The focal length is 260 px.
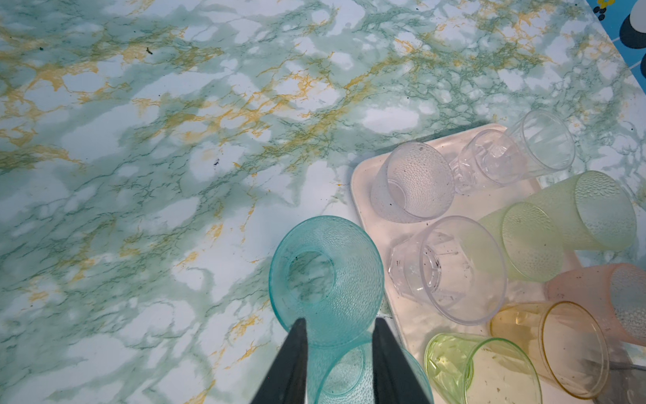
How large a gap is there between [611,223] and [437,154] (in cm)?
18.9

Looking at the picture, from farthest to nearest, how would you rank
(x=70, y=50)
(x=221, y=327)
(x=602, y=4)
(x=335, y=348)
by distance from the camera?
(x=602, y=4)
(x=70, y=50)
(x=221, y=327)
(x=335, y=348)

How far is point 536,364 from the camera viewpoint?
24.7cm

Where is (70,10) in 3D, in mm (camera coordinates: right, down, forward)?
(-297, -212, 314)

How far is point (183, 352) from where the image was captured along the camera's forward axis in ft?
0.858

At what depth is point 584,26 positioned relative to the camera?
0.480 m

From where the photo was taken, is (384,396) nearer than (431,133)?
Yes

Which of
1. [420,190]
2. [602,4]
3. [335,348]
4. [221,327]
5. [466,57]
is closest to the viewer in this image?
[335,348]

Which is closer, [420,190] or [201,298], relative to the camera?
[420,190]

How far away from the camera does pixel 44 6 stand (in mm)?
310

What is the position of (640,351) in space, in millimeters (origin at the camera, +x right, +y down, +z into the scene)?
(420, 185, 339)

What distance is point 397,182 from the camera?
0.798 feet

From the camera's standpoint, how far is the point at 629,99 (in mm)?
451

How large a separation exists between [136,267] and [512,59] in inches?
23.69

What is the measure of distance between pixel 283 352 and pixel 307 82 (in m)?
0.327

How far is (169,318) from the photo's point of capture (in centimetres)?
26.5

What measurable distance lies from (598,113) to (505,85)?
0.192m

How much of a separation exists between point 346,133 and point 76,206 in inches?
11.51

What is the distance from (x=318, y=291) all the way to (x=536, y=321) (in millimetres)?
210

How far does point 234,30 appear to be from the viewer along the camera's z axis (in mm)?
345

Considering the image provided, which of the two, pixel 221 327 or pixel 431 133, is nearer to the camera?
pixel 221 327

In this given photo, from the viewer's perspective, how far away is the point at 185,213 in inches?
11.31

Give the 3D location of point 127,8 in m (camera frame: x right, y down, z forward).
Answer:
(-0.243, -0.226, 0.326)
